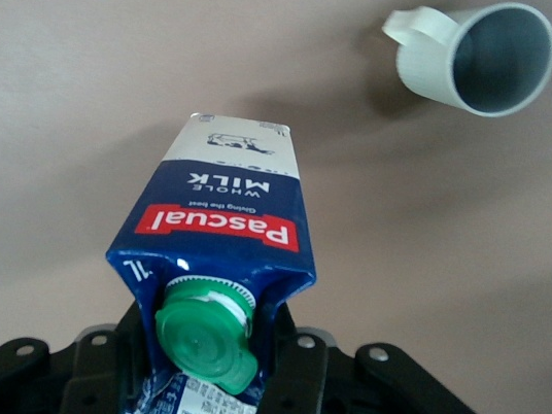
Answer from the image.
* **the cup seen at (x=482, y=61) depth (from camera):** 37.5cm
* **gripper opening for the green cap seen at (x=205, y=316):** 2.8cm
